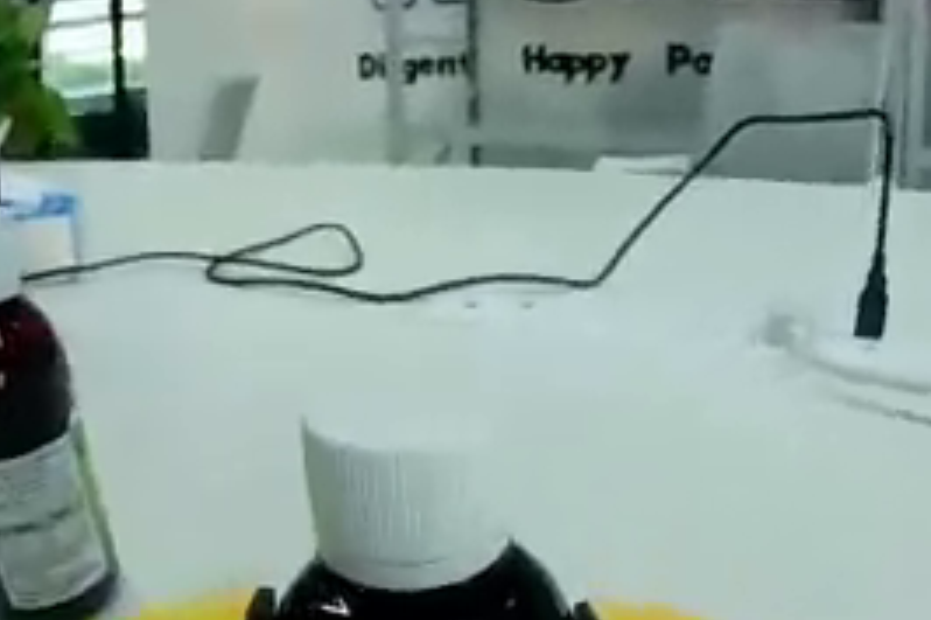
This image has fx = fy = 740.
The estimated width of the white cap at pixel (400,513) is 2.2 cm.
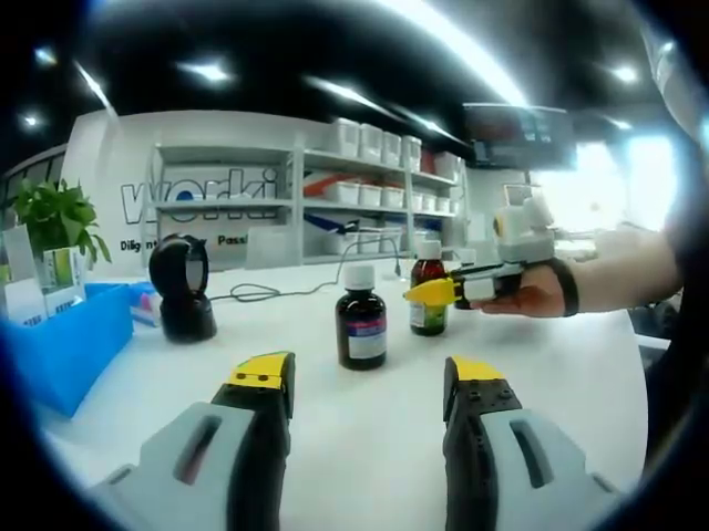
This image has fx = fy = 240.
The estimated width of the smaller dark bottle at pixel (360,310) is 4.8 cm.
